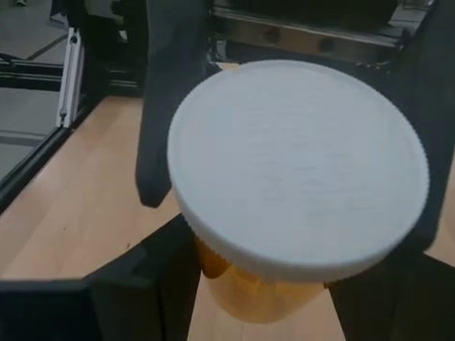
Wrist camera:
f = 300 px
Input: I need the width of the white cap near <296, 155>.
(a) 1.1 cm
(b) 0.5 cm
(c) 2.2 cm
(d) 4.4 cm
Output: d
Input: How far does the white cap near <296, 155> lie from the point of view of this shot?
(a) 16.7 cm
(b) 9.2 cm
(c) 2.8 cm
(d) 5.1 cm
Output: d
